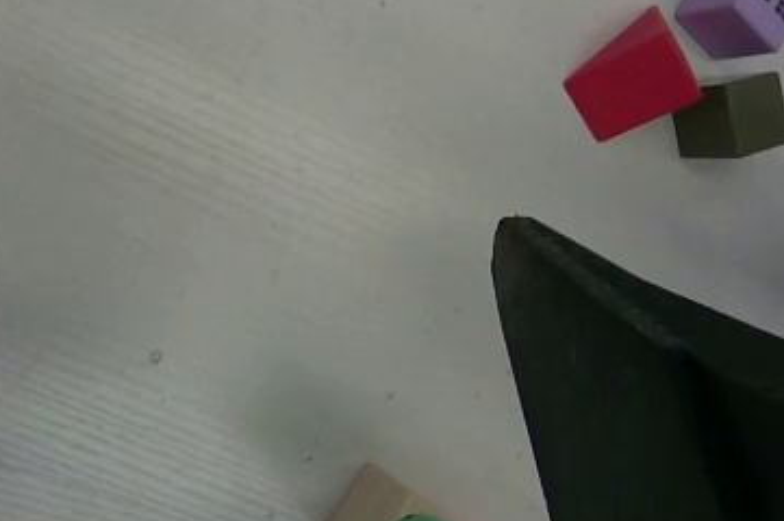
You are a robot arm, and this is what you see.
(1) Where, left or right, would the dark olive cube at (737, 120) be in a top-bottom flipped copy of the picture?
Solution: Right.
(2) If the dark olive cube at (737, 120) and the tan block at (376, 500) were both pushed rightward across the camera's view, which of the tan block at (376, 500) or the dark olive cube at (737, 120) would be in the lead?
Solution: The dark olive cube.
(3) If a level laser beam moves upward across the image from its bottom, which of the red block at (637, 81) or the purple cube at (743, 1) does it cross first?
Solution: The red block.
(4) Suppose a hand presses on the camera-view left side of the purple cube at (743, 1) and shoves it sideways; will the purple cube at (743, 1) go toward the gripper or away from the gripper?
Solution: Away from the gripper.
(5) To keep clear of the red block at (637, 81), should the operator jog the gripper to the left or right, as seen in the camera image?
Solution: Left.
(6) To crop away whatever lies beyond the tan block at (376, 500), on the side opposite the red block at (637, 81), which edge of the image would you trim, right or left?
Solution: Left.
